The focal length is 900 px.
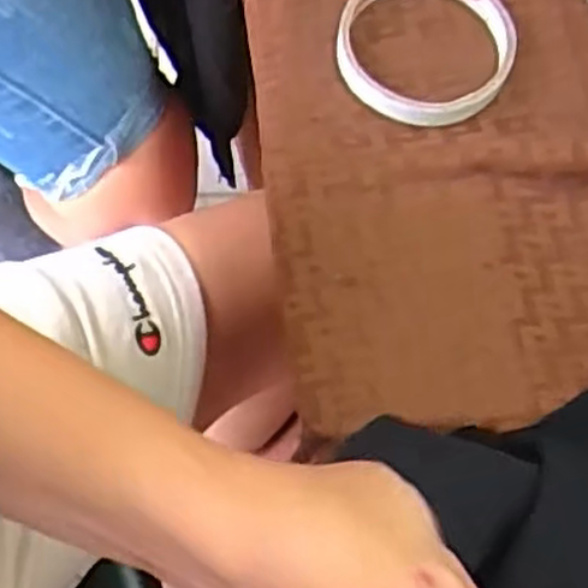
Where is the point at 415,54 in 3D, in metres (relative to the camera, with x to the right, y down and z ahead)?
(0.060, -0.118, 0.458)

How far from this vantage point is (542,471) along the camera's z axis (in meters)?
0.283

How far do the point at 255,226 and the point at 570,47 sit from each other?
212mm

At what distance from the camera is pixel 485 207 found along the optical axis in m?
0.429

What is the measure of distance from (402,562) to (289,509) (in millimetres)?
33

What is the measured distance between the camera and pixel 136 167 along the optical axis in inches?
27.21

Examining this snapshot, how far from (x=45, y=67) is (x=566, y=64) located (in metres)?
0.367

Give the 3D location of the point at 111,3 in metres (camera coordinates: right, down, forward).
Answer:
(-0.137, -0.216, 0.683)

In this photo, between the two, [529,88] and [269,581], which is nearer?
[269,581]

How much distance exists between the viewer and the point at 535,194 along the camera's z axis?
1.431 ft

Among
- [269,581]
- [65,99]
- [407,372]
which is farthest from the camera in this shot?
[65,99]

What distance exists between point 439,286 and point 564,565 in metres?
0.159

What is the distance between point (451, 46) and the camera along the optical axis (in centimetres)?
46.2

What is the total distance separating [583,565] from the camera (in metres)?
0.275

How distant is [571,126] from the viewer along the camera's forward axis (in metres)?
0.443

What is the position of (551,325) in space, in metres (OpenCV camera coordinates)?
(0.115, 0.014, 0.408)

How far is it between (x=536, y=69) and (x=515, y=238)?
0.299 ft

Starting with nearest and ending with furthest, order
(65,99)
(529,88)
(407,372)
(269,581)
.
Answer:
(269,581), (407,372), (529,88), (65,99)

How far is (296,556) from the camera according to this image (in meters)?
0.242

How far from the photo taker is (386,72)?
45.7cm

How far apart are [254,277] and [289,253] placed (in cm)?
15.9

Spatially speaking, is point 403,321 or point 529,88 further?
point 529,88

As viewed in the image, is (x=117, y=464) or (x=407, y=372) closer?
(x=117, y=464)
